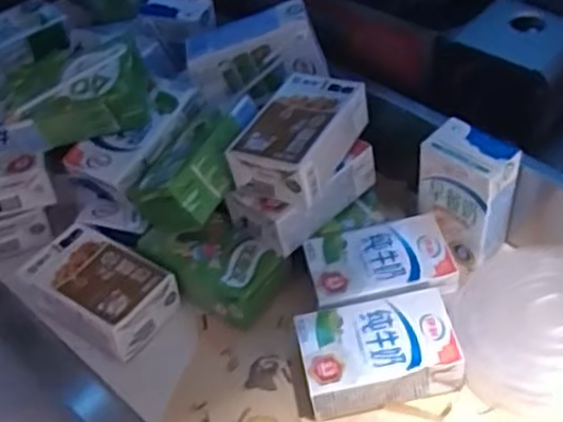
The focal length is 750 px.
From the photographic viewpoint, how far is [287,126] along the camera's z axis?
0.57m

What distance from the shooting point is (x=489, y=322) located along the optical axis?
535mm

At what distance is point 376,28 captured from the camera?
676 mm

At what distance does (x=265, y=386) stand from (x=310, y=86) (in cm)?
23.6

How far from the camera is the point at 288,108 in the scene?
0.58 metres

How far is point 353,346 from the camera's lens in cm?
52.1

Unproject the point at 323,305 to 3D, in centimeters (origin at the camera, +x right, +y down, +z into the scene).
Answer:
(3.1, 6.9, 55.0)

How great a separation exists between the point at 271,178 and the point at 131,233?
139 millimetres

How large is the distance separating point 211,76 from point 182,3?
135 mm

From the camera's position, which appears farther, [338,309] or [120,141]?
[120,141]

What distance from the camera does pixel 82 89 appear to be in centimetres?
60.2

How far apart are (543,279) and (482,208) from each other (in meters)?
0.07

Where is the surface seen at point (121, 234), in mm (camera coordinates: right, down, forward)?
(-130, 19, 620)

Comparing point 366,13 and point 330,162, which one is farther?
point 366,13

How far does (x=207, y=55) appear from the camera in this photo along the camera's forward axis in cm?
62.3

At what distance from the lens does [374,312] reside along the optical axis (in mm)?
536

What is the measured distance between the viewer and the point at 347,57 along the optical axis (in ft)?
2.32

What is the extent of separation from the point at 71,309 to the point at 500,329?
0.31m

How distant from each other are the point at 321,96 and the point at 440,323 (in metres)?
0.20

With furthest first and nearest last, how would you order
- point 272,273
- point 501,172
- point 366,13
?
point 366,13, point 272,273, point 501,172

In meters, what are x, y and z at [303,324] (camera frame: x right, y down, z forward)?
(0.016, 0.081, 0.538)

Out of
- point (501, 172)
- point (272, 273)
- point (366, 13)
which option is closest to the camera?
point (501, 172)
